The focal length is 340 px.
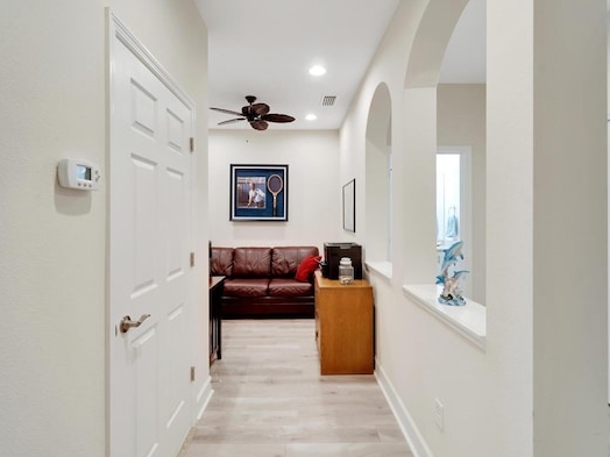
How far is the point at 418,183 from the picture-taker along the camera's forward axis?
7.31ft

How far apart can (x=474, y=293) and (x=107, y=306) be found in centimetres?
390

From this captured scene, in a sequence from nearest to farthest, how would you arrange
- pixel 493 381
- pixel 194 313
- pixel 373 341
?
pixel 493 381, pixel 194 313, pixel 373 341

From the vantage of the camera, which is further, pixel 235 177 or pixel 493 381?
pixel 235 177

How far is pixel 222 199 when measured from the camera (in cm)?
562

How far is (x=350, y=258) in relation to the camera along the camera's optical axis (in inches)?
138

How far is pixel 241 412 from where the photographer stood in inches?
93.8

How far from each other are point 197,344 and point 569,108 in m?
2.32

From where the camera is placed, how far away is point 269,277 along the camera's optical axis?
5.34m

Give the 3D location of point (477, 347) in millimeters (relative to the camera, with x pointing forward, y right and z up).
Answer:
(1306, 659, -454)

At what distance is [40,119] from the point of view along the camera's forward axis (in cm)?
92

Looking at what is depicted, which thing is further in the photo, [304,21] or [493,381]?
[304,21]

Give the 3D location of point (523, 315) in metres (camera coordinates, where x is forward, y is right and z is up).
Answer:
(1.04, 0.66, -0.26)

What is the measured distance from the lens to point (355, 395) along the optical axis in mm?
2649

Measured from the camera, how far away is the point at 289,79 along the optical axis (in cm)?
361

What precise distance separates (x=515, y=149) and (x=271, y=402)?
2286 millimetres

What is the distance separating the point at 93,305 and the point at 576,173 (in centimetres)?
159

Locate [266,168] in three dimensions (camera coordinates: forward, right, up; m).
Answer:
(5.62, -0.64, 0.99)

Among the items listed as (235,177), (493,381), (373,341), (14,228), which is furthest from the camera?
(235,177)

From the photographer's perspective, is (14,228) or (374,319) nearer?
(14,228)

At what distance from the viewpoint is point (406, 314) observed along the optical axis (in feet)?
7.19

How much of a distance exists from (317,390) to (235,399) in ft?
2.11

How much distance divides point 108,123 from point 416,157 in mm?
1721
